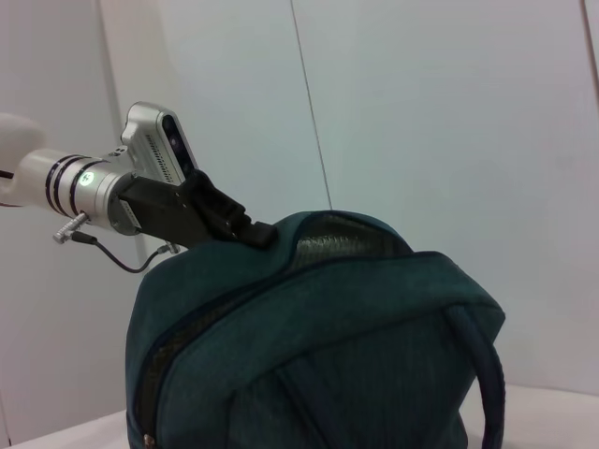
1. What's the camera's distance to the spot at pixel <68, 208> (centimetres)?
About 50.1 cm from the camera.
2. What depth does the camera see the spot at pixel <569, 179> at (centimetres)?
That's 52.1 cm.
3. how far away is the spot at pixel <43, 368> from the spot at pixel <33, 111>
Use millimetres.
599 mm or so.
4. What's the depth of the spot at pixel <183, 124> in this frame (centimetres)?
I'd estimate 111.2 cm.
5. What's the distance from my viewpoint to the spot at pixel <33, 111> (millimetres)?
Around 1352 mm.
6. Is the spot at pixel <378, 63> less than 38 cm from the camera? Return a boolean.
false
